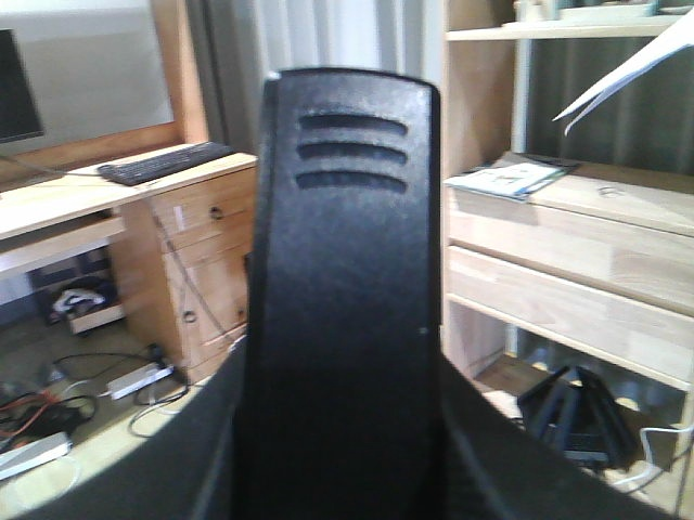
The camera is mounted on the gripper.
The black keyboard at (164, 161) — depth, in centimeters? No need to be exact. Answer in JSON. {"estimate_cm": 176}
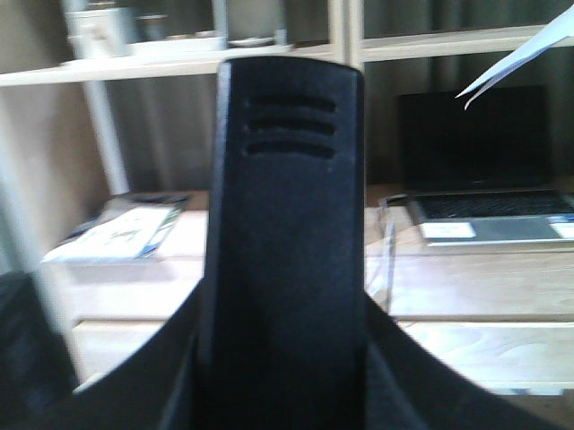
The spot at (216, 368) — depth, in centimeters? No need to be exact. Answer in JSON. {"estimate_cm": 8}
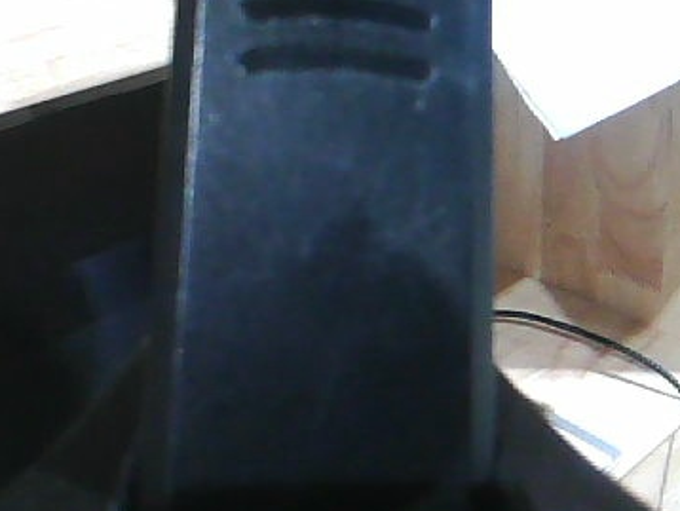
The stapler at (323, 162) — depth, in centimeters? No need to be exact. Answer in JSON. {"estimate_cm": 9}
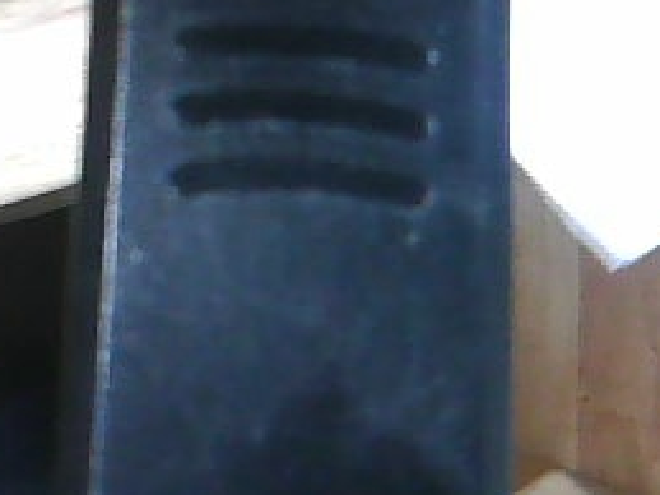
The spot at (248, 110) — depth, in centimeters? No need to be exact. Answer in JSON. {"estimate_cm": 9}
